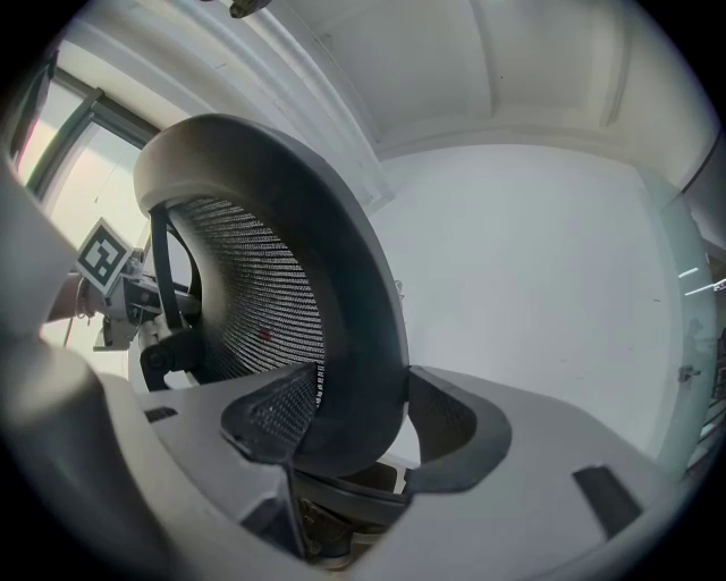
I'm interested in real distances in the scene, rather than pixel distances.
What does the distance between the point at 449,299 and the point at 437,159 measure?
1.054m

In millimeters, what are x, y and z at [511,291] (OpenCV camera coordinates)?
(666, 18, 636)

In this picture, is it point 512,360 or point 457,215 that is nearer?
point 512,360

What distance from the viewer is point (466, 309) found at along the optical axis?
2.359 feet

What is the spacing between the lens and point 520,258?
2.113 ft

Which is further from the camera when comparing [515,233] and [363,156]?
[363,156]

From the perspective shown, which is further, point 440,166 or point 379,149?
point 379,149

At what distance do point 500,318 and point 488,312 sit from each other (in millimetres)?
61

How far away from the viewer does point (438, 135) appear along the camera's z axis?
1264 mm

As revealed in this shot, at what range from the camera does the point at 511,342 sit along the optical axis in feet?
1.910

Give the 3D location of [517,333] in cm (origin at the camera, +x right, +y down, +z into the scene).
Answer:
(66.2, 19.8, 57.7)

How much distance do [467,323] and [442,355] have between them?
184mm

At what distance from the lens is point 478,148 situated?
0.900 metres

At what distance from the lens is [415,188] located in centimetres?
106.1

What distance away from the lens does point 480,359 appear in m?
0.628

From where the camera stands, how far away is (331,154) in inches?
33.94

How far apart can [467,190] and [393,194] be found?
498 mm
